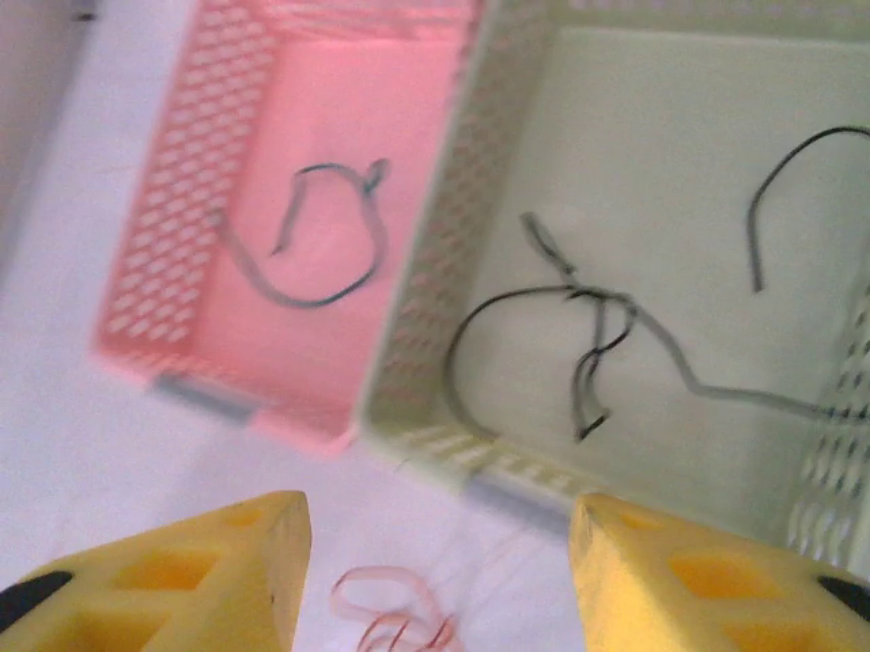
Pointing the TCP at the pink basket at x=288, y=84 means moving it in the image up.
The lateral shift required before the jaws line up with the pink basket is 11.9 cm to the left.
Ignoring sideways offset, the pink basket is ahead of the fingertips along the approach axis by 39.3 cm.
